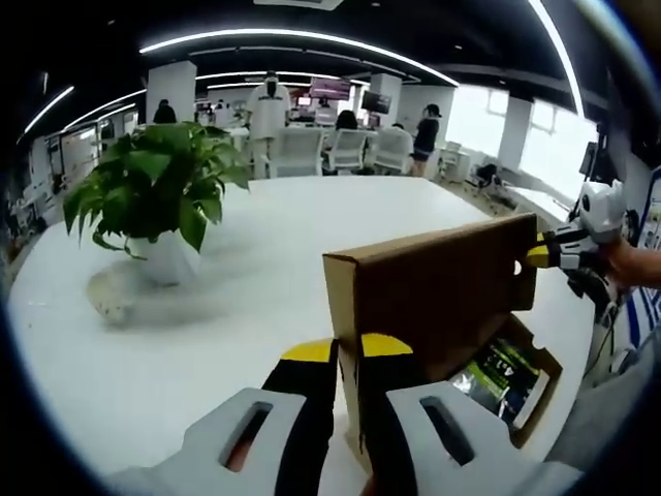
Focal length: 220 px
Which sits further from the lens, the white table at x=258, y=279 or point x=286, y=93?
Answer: Point x=286, y=93.
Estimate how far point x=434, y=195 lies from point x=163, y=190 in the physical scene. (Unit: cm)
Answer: 101.9 centimetres.
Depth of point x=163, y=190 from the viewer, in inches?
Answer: 8.9 inches.
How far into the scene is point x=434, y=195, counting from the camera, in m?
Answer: 0.961 metres.
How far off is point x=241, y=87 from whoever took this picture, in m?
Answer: 4.745 metres.
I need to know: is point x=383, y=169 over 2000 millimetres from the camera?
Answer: Yes.
